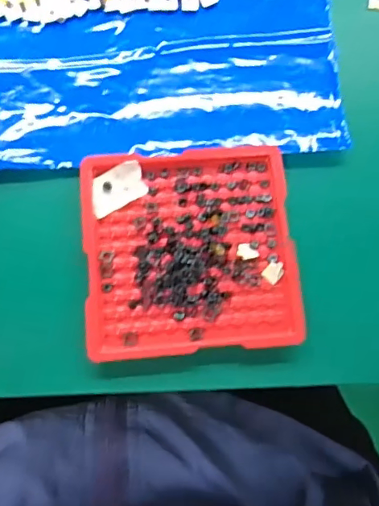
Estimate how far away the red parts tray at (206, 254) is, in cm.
24.7
